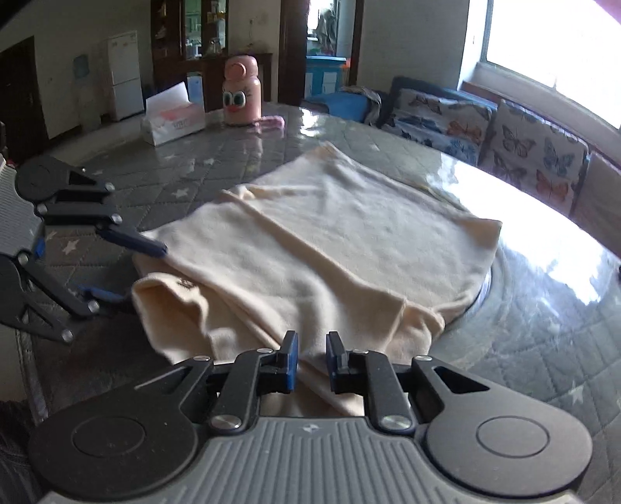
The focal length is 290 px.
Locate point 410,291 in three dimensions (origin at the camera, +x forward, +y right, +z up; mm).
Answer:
(235, 85, -19)

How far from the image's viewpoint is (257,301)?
0.198 m

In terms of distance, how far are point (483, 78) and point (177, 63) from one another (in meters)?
3.888

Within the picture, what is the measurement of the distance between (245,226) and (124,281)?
12.6 centimetres

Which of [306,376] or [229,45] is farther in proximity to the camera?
[229,45]

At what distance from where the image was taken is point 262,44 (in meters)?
2.136

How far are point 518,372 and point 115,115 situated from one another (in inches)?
190.30

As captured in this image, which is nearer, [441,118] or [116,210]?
[116,210]

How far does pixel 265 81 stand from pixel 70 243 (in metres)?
2.786

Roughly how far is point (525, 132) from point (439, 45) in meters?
0.814

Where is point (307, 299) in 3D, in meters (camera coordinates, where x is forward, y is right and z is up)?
(0.207, -0.002, -0.022)

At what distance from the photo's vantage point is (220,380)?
81 mm

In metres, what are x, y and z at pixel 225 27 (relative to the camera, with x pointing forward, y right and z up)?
(2.381, -0.984, 2.809)

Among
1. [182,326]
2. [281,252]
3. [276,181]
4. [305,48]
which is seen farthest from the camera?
[305,48]

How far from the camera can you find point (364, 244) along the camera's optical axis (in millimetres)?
278

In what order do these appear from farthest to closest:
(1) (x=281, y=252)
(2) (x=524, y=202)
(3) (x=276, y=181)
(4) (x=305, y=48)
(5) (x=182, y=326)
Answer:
(4) (x=305, y=48)
(2) (x=524, y=202)
(3) (x=276, y=181)
(1) (x=281, y=252)
(5) (x=182, y=326)

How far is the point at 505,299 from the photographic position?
0.766ft

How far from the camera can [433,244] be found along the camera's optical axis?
0.284 metres

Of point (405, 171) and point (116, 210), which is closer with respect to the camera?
point (116, 210)

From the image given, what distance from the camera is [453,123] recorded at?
4.498ft

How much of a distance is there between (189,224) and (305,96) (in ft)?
10.337

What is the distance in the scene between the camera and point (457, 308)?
0.209 meters

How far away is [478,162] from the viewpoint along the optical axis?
136.5 cm
